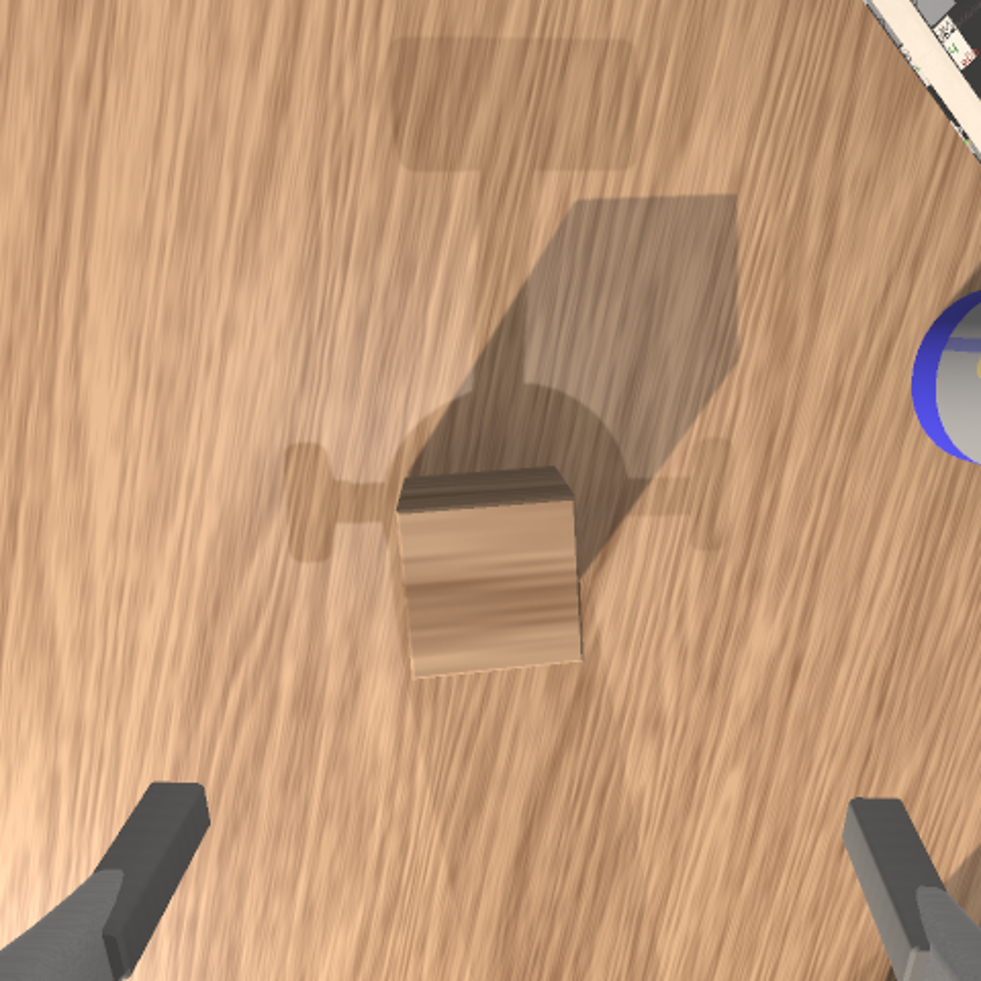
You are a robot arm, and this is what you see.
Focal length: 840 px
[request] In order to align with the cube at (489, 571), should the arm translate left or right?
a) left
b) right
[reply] a) left
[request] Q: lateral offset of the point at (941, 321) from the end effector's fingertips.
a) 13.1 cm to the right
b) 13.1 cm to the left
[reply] a) 13.1 cm to the right
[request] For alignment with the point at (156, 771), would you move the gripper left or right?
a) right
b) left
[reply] b) left
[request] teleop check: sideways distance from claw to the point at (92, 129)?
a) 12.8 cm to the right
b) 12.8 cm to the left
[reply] b) 12.8 cm to the left
